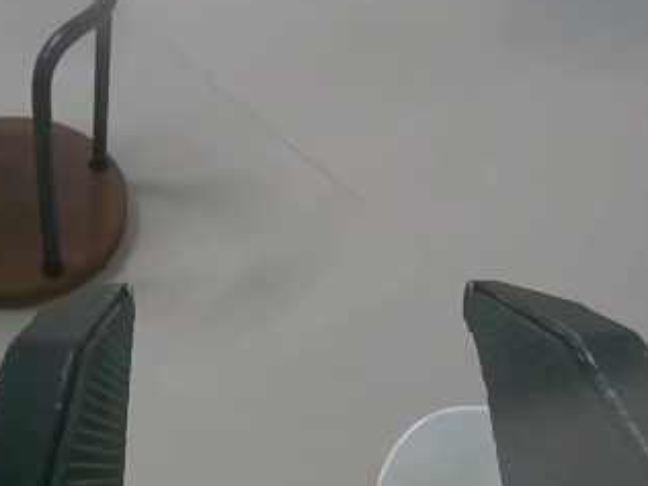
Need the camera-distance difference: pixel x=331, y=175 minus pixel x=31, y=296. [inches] 3.3 inches
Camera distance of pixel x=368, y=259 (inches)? 14.7 inches
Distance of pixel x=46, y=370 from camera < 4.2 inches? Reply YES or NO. YES
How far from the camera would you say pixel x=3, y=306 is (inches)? 12.2 inches
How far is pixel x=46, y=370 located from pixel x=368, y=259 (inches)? 12.0 inches
